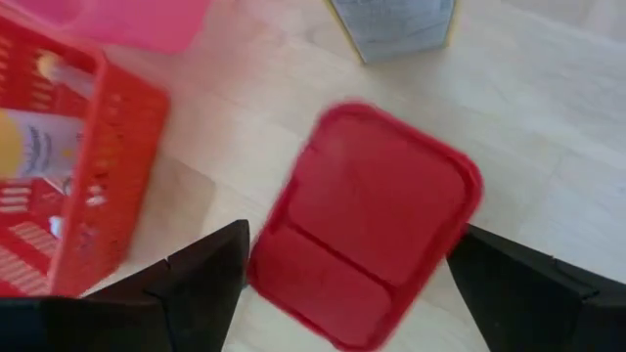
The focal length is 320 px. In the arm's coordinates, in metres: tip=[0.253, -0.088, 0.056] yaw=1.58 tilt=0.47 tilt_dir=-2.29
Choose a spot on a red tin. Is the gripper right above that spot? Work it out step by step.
Red tin: at (363, 224)
Going straight down, the gripper lands at: (346, 232)
Error right in the image ≈ 0.010 m
Error up in the image ≈ 0.007 m
Image right, in the arm's axes = (cos(yaw), sin(yaw)) = (cos(1.58), sin(1.58)) = (-0.009, 1.000)
Image up, in the arm's axes = (-sin(yaw), cos(yaw)) = (-1.000, -0.009)
Move = error right × image right + error up × image up = 0.010 × (-0.009, 1.000) + 0.007 × (-1.000, -0.009) = (-0.007, 0.010) m
Goal = tip + move = (0.253, -0.088) + (-0.007, 0.010) = (0.246, -0.078) m
Length of the move = √((-0.007)² + 0.010²) = 0.012 m
Lined up (within 0.02 m)? 0.012 < 0.02, so yes
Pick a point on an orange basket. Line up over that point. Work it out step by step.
Orange basket: at (93, 155)
Going straight down, the gripper lands at: (346, 232)
Error right in the image ≈ -0.126 m
Error up in the image ≈ 0.026 m
Image right, in the arm's axes = (cos(yaw), sin(yaw)) = (cos(1.58), sin(1.58)) = (-0.009, 1.000)
Image up, in the arm's axes = (-sin(yaw), cos(yaw)) = (-1.000, -0.009)
Move = error right × image right + error up × image up = -0.126 × (-0.009, 1.000) + 0.026 × (-1.000, -0.009) = (-0.025, -0.126) m
Goal = tip + move = (0.253, -0.088) + (-0.025, -0.126) = (0.228, -0.214) m
Length of the move = √((-0.025)² + (-0.126)²) = 0.128 m
Lined up before the move (within 0.02 m)? 0.128 ≥ 0.02, so no
